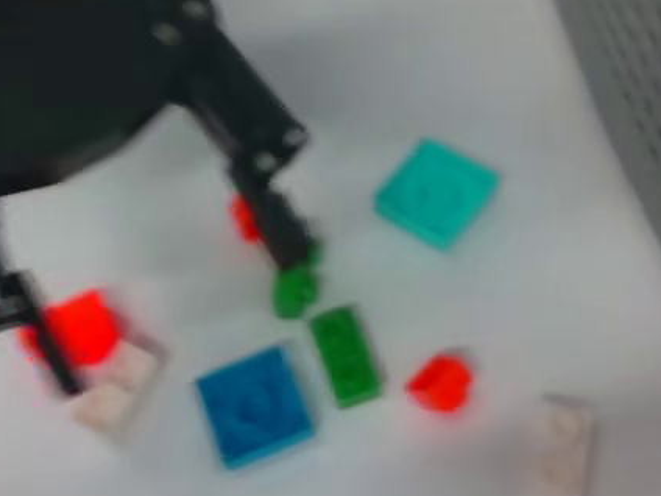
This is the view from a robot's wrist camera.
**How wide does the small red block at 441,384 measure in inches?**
0.7 inches

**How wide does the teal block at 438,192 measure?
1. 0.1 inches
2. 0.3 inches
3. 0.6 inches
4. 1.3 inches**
4. 1.3 inches

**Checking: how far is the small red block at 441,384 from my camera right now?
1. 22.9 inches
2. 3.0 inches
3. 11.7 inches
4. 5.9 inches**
3. 11.7 inches

